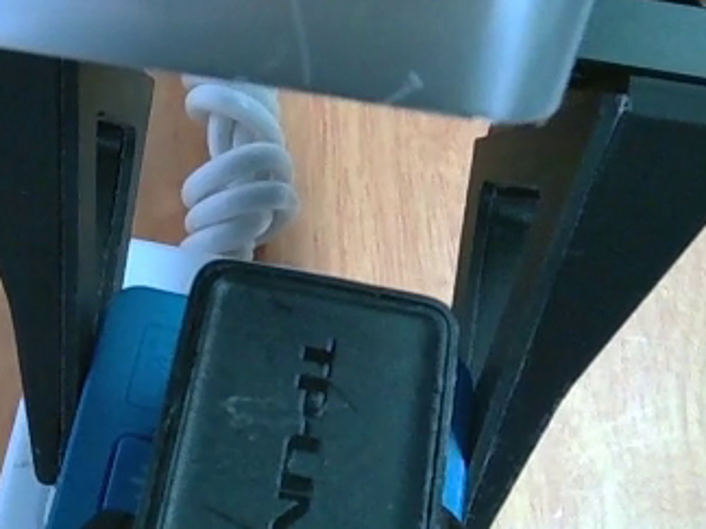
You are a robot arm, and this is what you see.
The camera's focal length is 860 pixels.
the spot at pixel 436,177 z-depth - 248 mm
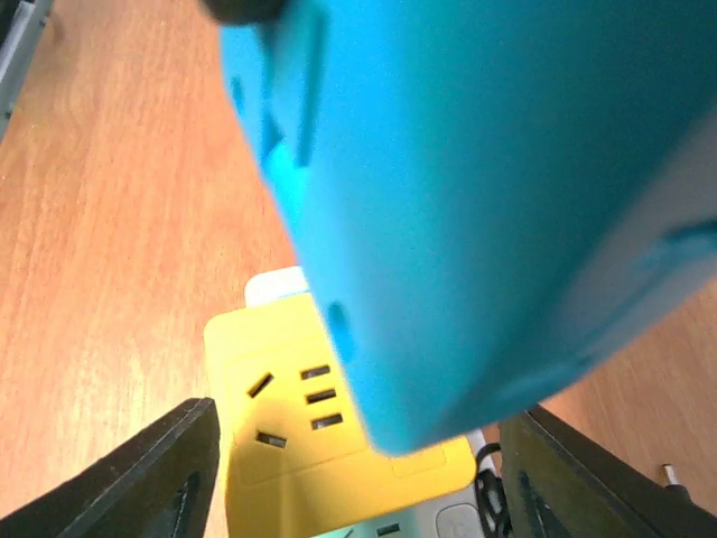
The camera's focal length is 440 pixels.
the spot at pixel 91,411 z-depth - 196 mm
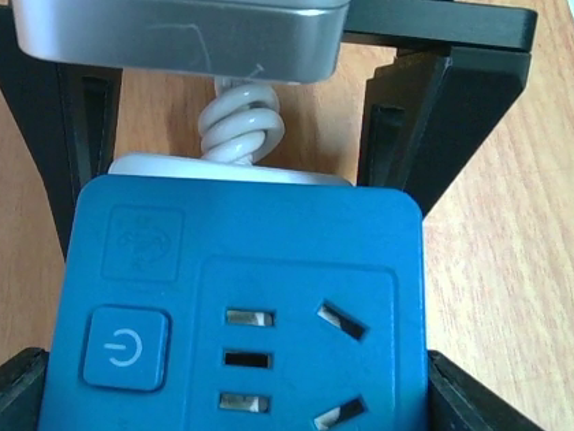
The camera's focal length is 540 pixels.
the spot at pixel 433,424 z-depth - 87 mm
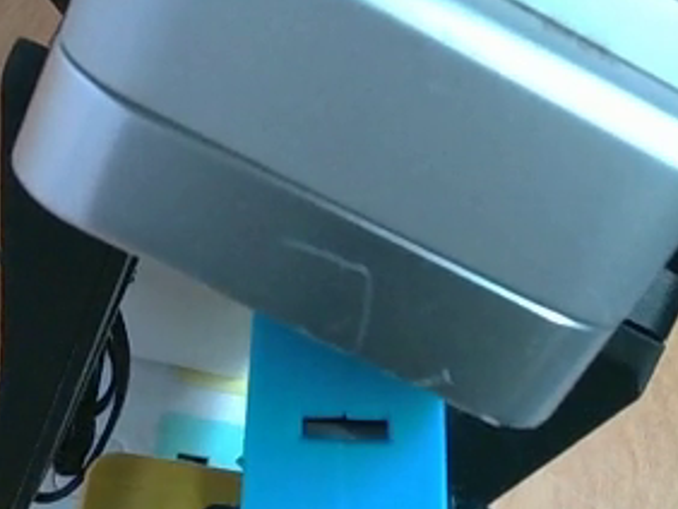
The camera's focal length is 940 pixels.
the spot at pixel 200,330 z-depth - 224 mm
